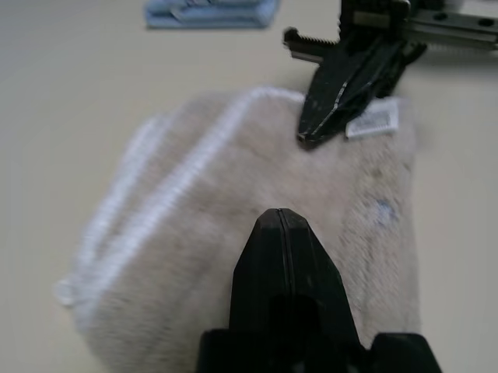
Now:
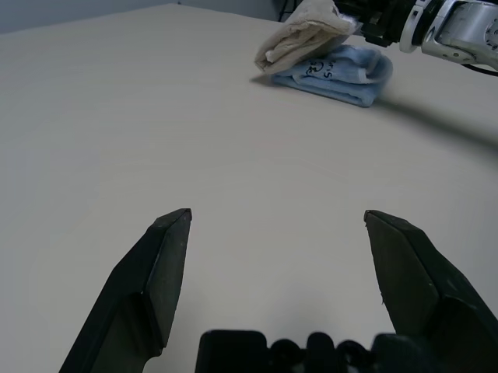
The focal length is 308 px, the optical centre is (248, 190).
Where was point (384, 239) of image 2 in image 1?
on the gripper
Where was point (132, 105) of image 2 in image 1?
out of view
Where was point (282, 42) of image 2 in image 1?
out of view
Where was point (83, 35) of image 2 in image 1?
out of view
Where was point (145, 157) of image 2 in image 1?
[2, 150]
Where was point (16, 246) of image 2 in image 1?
out of view
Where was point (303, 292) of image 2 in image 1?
hidden
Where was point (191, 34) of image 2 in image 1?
out of view
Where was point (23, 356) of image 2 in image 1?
out of view
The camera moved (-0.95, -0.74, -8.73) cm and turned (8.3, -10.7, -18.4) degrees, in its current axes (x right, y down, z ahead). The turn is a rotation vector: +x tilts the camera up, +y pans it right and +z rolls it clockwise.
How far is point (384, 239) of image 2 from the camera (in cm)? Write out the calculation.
In image 1: it moves with the camera, so can't triangulate
Depth by eye ≈ 10.6 cm
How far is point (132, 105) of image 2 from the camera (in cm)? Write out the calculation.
In image 1: out of view, so can't triangulate
Depth by eye ≈ 47.8 cm
